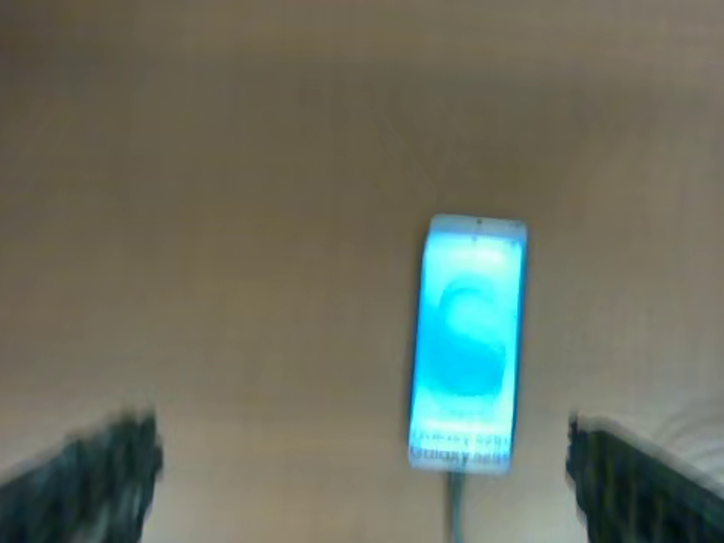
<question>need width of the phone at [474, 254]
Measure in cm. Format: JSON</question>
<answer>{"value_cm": 7.3}</answer>
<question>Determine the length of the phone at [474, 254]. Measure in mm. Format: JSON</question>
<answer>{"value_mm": 182}</answer>
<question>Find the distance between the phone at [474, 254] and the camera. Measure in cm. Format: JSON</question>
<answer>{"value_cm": 35.1}</answer>
